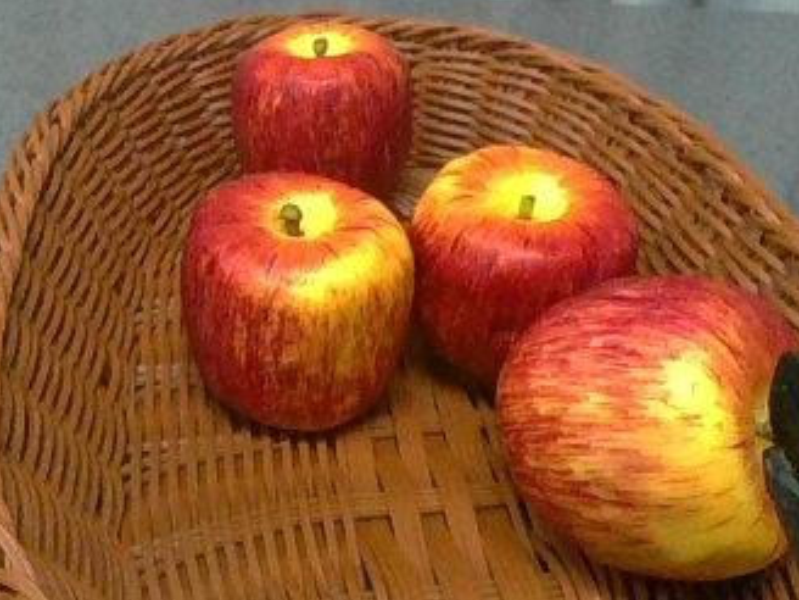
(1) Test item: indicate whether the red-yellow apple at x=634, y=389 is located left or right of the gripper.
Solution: Right.
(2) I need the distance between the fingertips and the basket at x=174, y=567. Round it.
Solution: The gap is 17 cm.
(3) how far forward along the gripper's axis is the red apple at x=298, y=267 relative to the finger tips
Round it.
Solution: Approximately 14 cm.
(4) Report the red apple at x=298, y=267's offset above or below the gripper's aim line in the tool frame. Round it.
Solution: It's 9 cm down.
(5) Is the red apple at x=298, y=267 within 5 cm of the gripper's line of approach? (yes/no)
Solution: No
